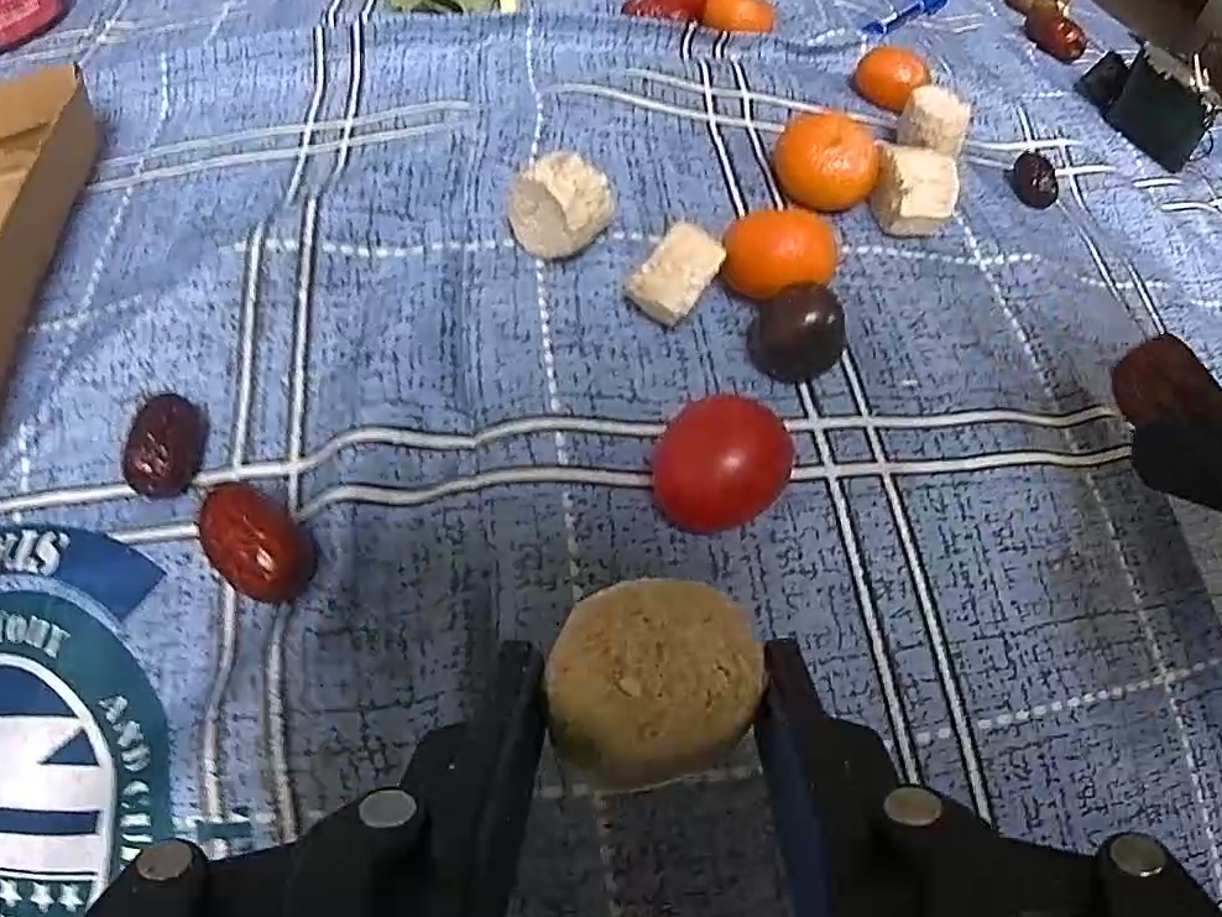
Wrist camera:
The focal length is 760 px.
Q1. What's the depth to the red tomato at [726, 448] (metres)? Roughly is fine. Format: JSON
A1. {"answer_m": 0.16}

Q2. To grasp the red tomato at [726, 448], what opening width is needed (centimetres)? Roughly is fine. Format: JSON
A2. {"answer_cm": 3}

